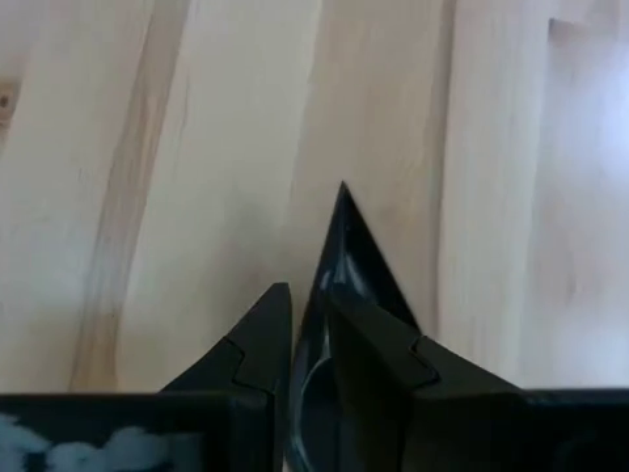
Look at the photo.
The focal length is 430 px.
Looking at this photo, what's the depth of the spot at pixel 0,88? About 12.0 cm
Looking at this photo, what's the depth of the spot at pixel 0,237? About 11.6 cm
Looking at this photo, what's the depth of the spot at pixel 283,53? About 14.4 cm
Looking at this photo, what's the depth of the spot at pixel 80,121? About 12.5 cm
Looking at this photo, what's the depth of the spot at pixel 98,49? About 12.9 cm
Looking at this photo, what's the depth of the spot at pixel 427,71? About 15.6 cm
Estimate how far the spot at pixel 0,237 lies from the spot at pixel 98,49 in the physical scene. About 6.5 cm
